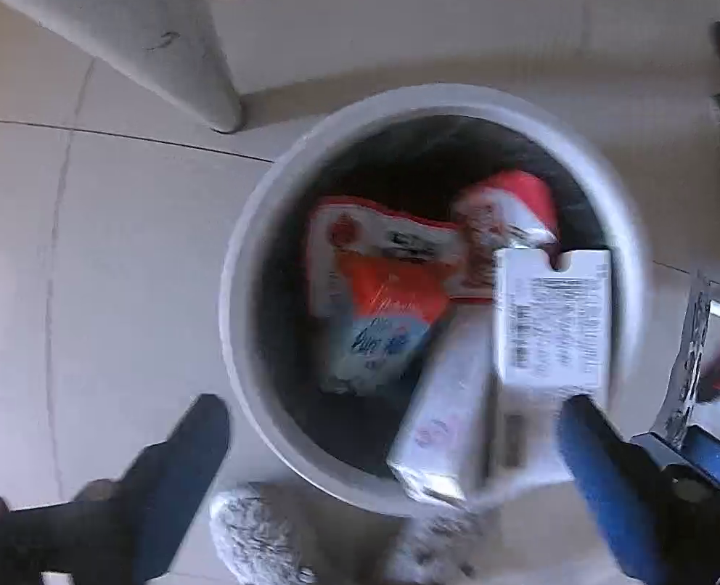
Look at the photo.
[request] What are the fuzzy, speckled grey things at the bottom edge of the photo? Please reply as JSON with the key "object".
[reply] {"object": "fuzzy slippers or socks on someone's feet"}
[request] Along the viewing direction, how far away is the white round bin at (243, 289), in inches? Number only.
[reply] 8.6
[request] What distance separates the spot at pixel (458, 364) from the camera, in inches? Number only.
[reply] 10.1
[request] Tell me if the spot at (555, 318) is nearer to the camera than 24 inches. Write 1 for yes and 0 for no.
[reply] 1
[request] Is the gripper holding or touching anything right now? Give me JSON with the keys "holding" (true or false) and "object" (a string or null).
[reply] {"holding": false, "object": null}
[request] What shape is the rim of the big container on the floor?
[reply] Its rim is round, like a circle.
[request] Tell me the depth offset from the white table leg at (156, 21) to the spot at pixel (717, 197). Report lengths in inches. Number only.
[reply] 15.6
